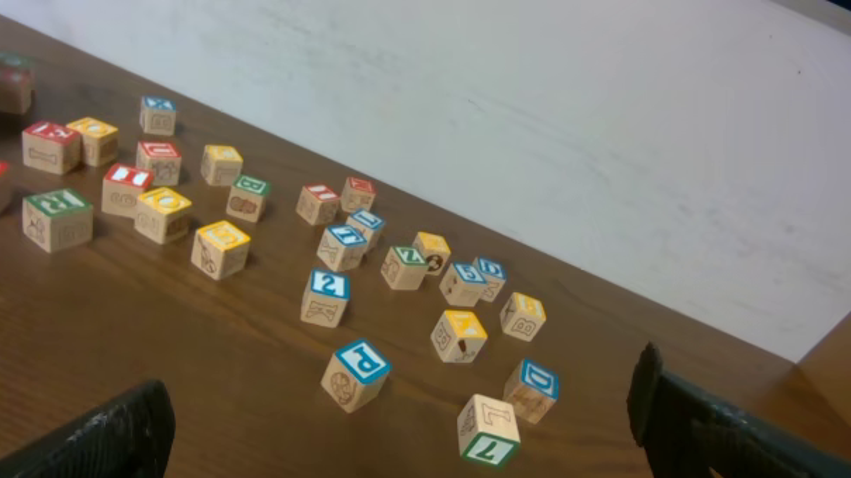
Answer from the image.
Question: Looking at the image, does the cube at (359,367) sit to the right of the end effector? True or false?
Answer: False.

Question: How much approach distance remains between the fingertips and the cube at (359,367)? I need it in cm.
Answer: 16.2 centimetres from the fingertips.

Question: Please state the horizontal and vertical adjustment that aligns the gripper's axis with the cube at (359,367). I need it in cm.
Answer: Shift 2.5 centimetres left and 11.7 centimetres down.

